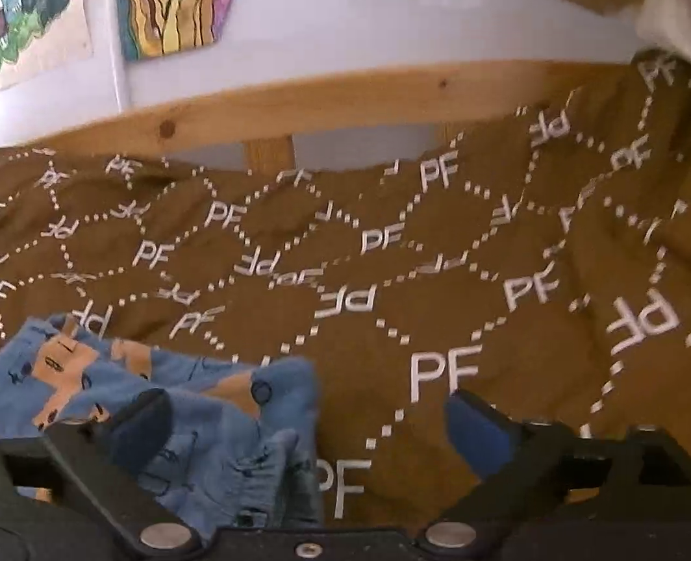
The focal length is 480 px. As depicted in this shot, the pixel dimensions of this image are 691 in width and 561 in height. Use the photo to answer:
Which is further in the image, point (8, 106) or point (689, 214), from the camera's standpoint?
point (8, 106)

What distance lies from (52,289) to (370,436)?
0.918 ft

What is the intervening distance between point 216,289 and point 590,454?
321 millimetres

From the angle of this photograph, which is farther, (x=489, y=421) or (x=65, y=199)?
(x=65, y=199)

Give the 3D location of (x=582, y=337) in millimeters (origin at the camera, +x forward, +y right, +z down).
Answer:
(203, 109, 26)

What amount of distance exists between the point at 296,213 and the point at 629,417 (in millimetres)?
318

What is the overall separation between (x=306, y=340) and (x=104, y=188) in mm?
305

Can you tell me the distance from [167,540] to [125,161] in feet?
1.594

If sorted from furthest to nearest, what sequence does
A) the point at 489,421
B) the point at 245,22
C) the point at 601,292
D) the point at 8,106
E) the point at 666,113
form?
the point at 8,106 > the point at 245,22 > the point at 666,113 > the point at 601,292 > the point at 489,421

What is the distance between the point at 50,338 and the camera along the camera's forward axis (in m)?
0.217

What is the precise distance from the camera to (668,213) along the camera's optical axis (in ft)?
0.706

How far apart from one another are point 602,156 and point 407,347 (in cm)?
21.1

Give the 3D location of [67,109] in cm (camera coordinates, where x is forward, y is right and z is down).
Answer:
(55.7, -37.7, -23.6)

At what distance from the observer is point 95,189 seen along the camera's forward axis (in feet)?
1.398

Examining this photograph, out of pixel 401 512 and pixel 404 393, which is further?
pixel 404 393

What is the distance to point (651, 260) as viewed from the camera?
0.203 meters

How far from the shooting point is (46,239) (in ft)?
1.271

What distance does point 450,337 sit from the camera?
0.754 ft

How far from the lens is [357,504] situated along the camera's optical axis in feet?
0.621

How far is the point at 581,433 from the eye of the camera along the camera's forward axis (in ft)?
0.559

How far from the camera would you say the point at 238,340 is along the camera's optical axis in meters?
0.263

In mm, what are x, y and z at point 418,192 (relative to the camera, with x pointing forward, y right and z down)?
(378, 58, -69)

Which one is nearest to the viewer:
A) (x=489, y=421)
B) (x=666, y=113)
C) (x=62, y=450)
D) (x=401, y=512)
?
(x=62, y=450)
